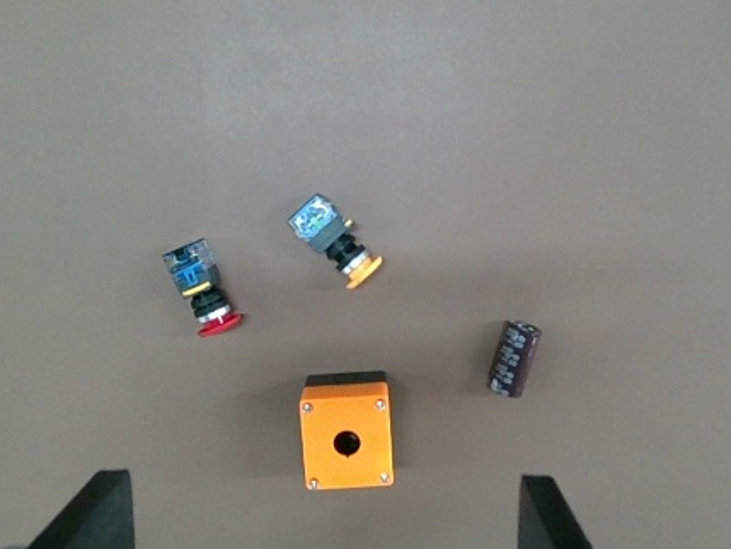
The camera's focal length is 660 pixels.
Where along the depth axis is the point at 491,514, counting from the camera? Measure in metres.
0.618 m, roughly.
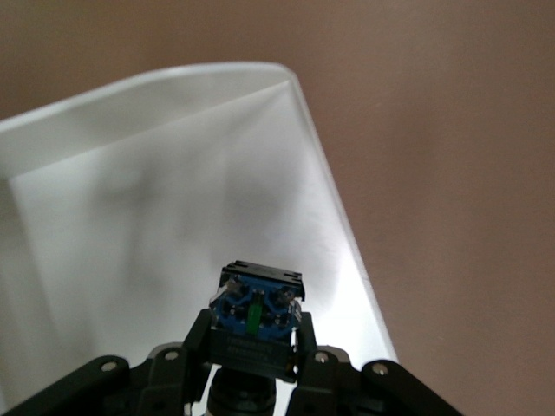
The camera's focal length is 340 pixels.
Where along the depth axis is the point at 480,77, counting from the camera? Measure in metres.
0.292 m, roughly.
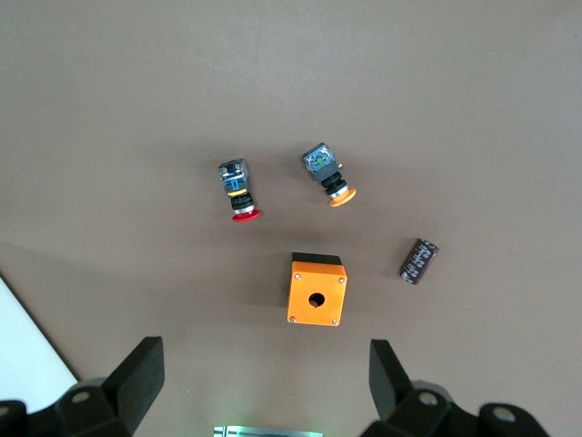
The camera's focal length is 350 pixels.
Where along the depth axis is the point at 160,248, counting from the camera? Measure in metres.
0.506 m, roughly.
